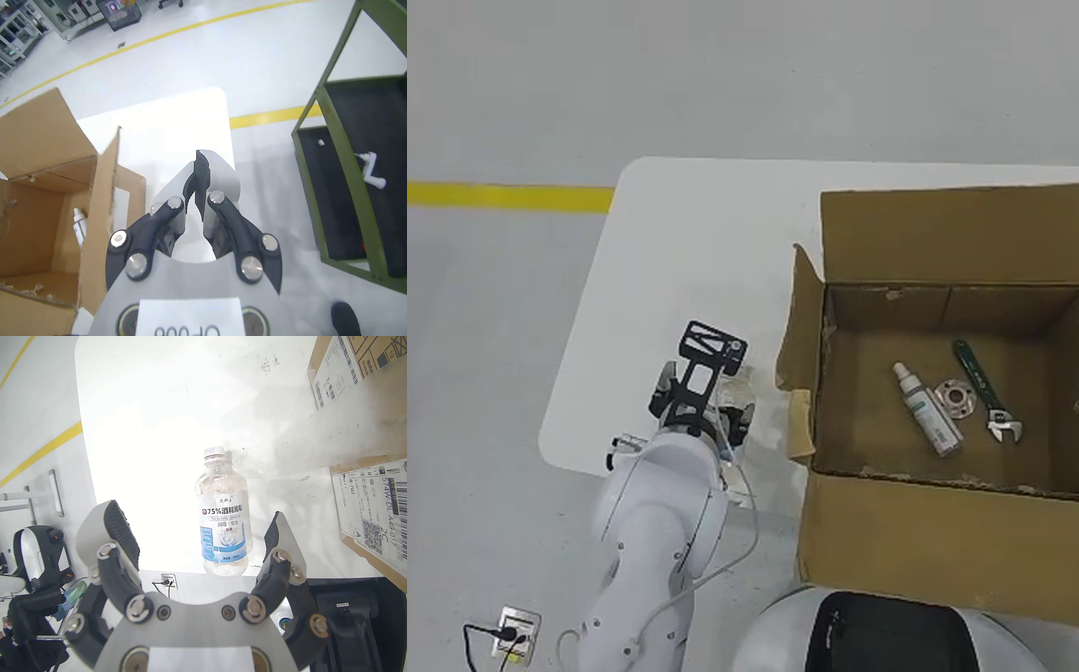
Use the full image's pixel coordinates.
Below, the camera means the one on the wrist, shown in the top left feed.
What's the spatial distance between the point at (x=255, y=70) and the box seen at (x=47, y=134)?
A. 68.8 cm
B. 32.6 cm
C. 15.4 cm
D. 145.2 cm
D
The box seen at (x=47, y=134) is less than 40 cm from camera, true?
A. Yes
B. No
A
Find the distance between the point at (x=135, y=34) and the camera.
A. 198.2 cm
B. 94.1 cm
A
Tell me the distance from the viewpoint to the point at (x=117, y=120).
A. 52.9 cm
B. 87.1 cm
A
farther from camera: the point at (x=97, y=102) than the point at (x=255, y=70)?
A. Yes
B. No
A
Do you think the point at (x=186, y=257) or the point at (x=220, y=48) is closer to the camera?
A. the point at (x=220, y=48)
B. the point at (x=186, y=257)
B
